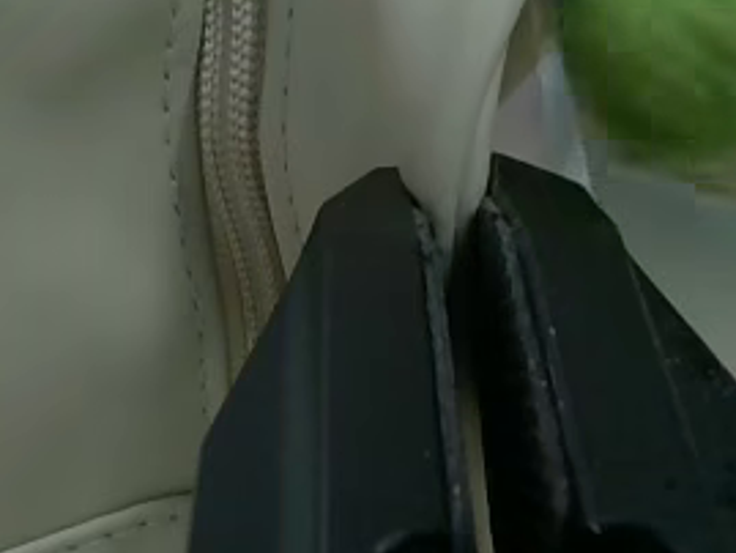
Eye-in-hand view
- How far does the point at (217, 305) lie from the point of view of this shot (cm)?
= 12.1
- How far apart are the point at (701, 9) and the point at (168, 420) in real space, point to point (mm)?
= 74
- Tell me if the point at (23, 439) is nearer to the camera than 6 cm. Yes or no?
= no
